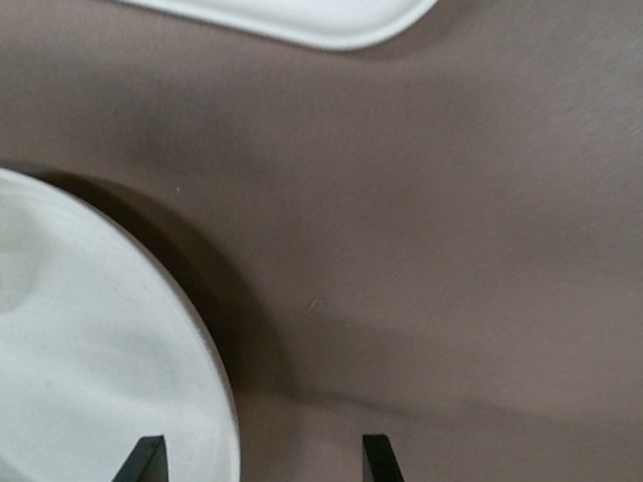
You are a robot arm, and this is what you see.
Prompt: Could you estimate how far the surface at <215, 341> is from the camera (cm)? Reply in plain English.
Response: Depth: 20.7 cm.

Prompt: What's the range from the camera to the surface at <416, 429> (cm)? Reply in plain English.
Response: It's 19.5 cm away.

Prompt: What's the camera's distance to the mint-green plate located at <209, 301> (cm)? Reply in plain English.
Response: I can't answer that: there isn't a mint-green plate in the photo.

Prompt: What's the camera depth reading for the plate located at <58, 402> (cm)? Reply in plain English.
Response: Approximately 22.9 cm.

